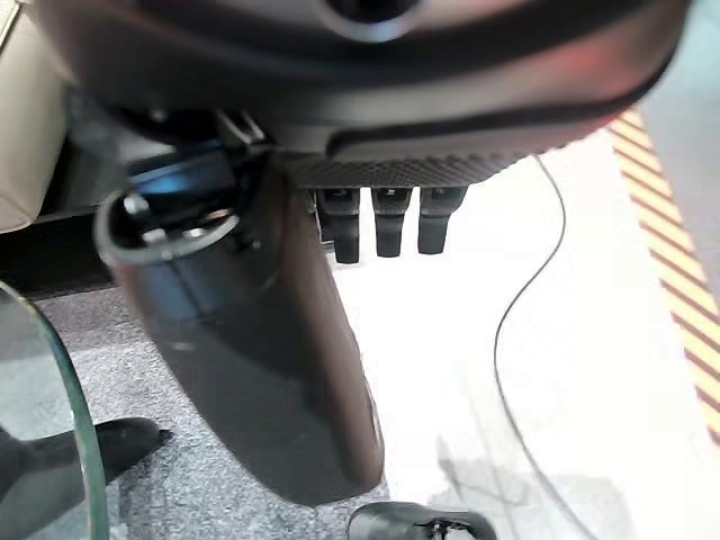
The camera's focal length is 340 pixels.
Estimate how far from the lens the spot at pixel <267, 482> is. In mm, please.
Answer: It's about 83 mm away.
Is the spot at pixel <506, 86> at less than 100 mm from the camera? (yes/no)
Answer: yes
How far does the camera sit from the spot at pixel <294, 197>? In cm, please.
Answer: 6.1 cm.
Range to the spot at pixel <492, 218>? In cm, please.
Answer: Looks like 65.7 cm.
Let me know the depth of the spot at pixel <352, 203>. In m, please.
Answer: The depth is 0.134 m.
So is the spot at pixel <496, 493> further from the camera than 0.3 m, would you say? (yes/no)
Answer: yes
